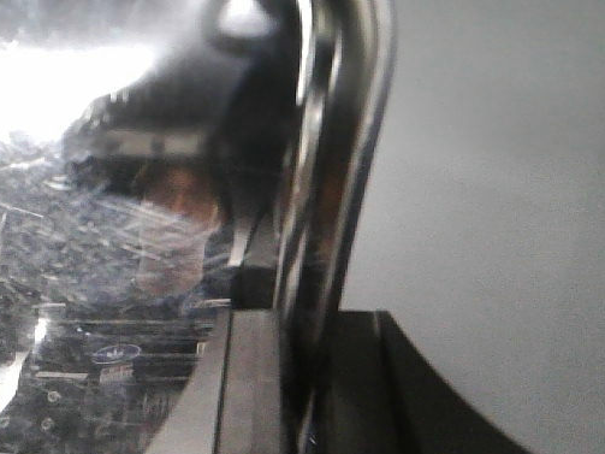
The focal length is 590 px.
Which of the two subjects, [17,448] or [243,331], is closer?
[243,331]

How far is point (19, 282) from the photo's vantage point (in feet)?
0.52

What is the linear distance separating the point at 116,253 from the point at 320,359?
0.07 m

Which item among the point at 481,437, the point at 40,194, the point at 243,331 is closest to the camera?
the point at 481,437

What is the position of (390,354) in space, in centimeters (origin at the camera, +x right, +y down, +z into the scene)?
(1.5, 2.1, 10.0)

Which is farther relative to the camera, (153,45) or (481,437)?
(153,45)

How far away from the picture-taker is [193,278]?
0.16 m

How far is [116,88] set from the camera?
13.9cm

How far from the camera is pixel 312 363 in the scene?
0.11 meters

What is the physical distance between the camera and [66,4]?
0.13 metres

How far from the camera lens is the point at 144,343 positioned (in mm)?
165

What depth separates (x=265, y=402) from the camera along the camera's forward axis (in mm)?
92

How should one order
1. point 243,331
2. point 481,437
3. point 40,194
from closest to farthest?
point 481,437 < point 243,331 < point 40,194

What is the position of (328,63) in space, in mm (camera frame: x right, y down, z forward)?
(6, -35, 126)

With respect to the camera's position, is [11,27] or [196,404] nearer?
[196,404]

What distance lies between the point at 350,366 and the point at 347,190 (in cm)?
3.2

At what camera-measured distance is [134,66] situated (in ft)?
0.45

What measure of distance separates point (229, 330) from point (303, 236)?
0.082ft

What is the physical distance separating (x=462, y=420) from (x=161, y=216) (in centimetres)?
9.6

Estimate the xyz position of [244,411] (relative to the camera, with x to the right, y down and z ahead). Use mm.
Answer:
(-9, 27, 90)

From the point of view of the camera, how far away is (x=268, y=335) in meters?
0.11
